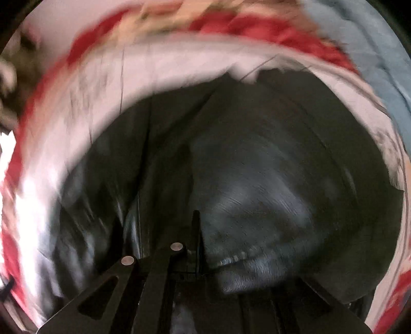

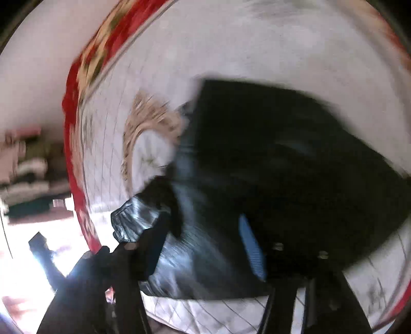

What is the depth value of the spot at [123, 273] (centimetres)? About 7.8 cm.
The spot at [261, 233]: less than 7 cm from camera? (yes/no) No.
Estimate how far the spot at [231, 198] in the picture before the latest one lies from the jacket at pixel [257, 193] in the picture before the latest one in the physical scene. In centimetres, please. About 1.5 cm.
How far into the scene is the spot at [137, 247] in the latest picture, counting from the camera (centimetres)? About 11.1 cm.
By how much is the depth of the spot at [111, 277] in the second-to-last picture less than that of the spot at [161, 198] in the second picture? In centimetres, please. 14.1 cm.
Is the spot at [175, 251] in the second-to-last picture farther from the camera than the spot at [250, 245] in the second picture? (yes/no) No.
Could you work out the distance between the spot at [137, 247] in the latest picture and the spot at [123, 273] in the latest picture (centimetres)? About 3.3 cm.
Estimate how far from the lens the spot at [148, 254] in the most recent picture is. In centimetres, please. About 11.1 cm.
